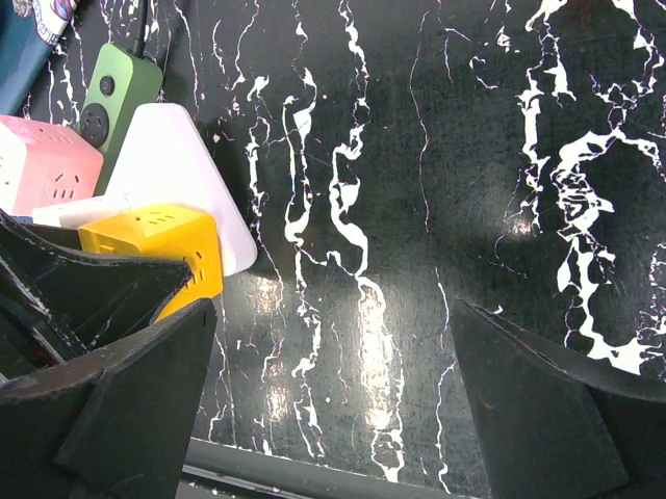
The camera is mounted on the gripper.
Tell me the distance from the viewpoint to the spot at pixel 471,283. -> 245 millimetres.
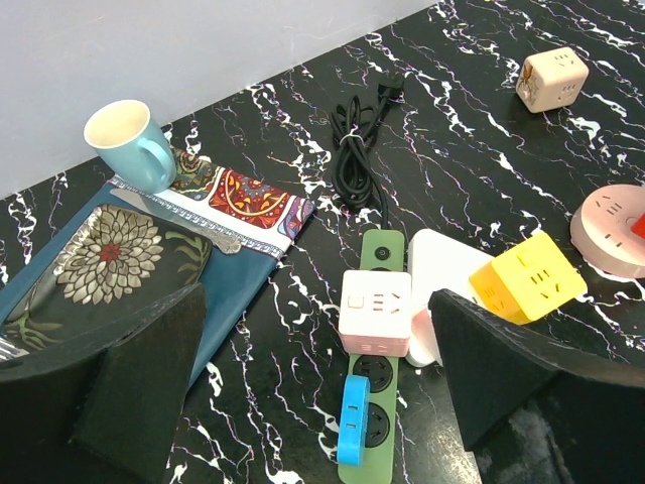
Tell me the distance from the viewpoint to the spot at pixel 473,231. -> 454 millimetres.
